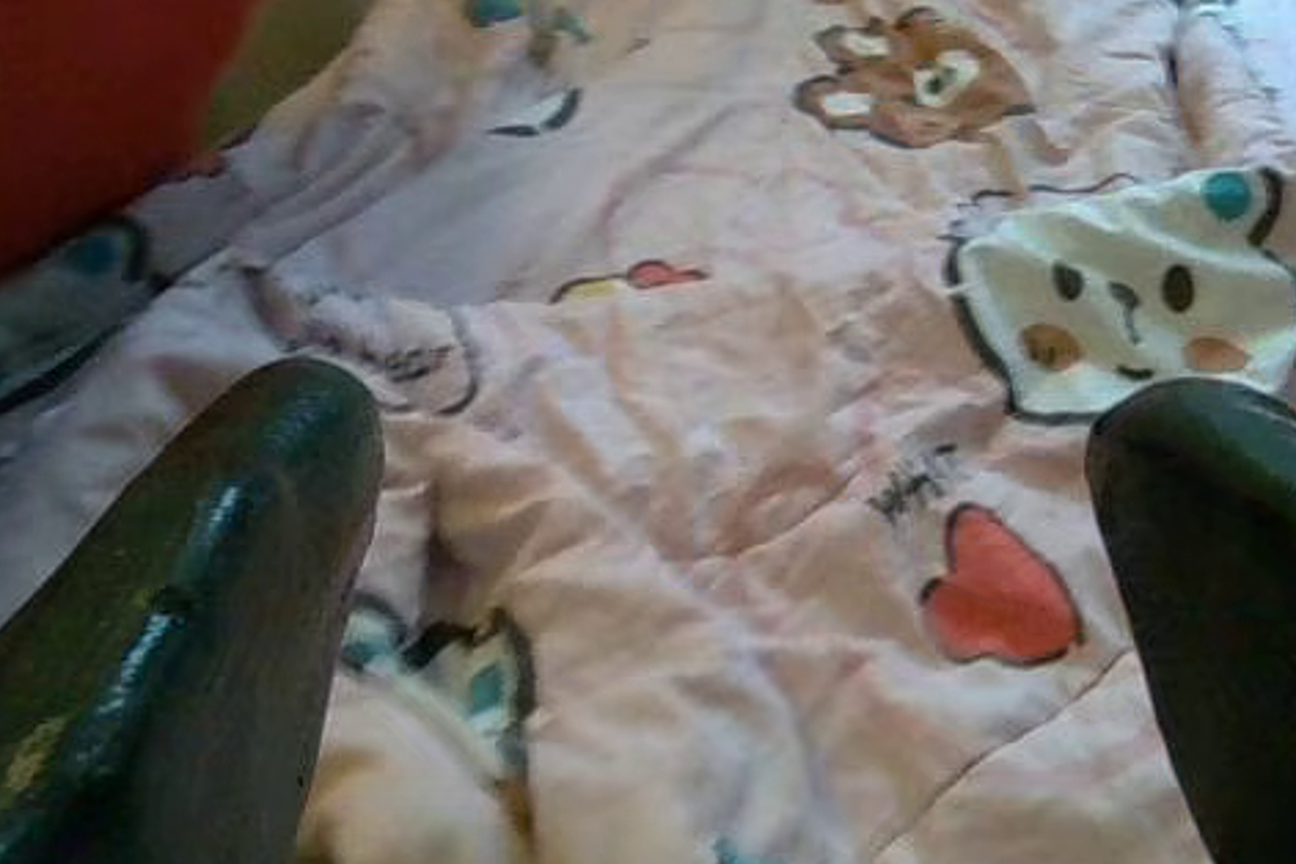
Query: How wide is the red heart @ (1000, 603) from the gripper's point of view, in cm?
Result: Around 5.7 cm
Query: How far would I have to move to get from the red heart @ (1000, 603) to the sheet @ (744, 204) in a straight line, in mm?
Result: Around 344 mm
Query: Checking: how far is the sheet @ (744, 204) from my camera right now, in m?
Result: Around 0.727 m
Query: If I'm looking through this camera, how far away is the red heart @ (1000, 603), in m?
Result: Around 0.467 m
